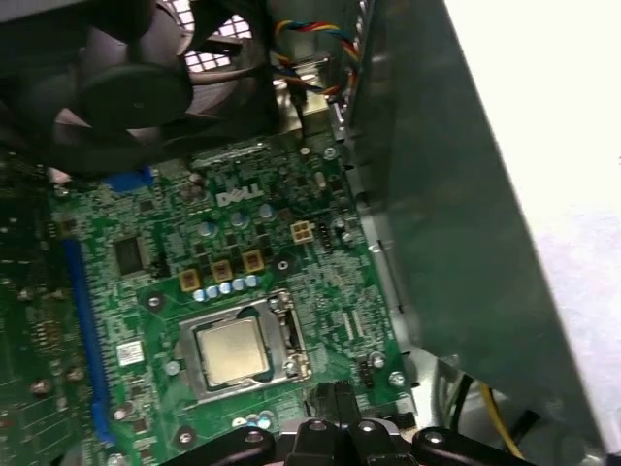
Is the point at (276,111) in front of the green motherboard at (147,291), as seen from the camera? yes
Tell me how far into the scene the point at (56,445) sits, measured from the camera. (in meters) approx. 0.167 meters
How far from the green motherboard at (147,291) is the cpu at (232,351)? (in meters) approx. 0.061 meters
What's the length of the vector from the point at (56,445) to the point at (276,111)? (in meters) approx. 0.174 meters
